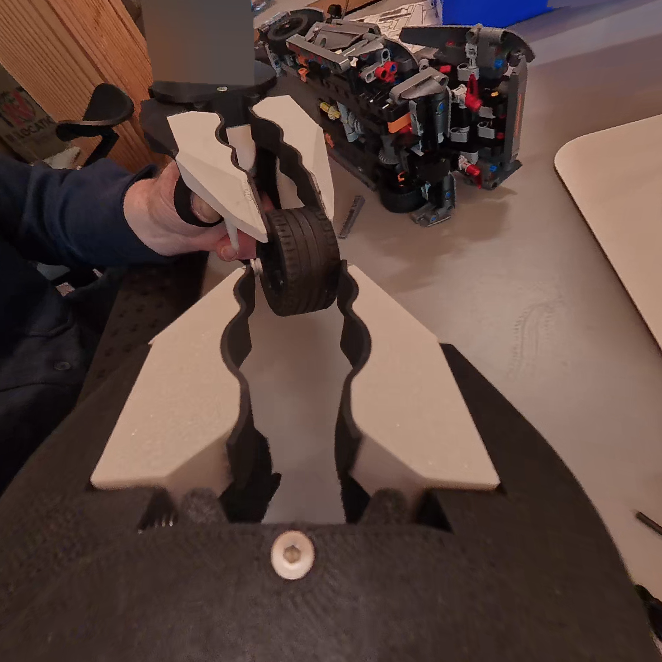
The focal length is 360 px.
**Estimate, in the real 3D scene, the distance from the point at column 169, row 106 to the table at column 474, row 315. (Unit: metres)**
It comes to 0.231 metres.

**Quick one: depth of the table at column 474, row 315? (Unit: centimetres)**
26.3 centimetres.

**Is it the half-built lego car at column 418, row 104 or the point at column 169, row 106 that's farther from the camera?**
The half-built lego car at column 418, row 104 is more distant.

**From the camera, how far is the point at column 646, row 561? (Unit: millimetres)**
It's 186 millimetres away.

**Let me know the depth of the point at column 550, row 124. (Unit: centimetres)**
Looks like 32.8 centimetres.

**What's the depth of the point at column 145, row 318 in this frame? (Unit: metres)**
It's roughly 0.329 metres from the lens.

